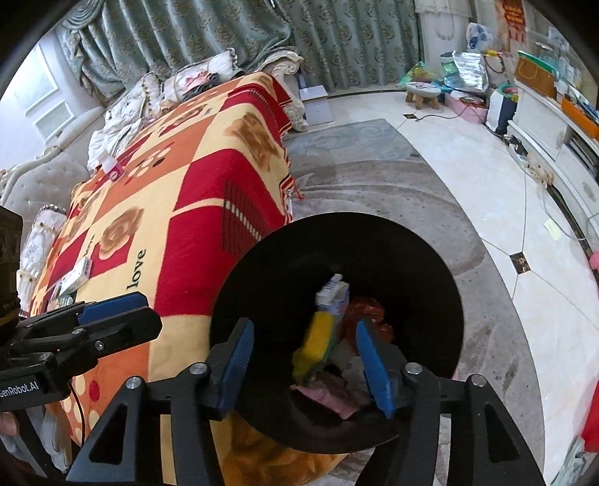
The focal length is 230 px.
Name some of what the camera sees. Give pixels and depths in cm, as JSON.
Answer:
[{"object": "blanket-covered table", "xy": [195, 209], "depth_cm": 24.8}, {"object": "round black trash bin", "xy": [374, 254], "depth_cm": 22.7}, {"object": "grey carpet", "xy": [374, 180], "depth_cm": 87.7}, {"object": "stool", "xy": [423, 94], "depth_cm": 107.5}]

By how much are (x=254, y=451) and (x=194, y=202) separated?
0.928 feet

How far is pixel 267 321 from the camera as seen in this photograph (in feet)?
0.786

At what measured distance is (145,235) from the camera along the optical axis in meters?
0.256

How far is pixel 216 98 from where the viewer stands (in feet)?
1.933

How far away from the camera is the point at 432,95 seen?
3.467 ft

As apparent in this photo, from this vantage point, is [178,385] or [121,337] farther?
[121,337]

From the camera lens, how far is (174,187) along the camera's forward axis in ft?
0.981

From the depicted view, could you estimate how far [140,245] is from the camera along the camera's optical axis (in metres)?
0.249

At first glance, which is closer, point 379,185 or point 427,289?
point 427,289

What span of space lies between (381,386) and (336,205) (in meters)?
0.826

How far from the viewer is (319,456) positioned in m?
0.184

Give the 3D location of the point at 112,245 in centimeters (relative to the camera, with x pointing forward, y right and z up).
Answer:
(28.1, -30.6, 3.3)

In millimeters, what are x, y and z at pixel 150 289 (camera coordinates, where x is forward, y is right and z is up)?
(202, -156, -25)

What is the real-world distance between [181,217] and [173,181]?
11.2cm

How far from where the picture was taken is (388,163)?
0.917 meters

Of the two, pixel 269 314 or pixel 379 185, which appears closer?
pixel 269 314

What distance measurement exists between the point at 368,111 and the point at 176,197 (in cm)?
148.4
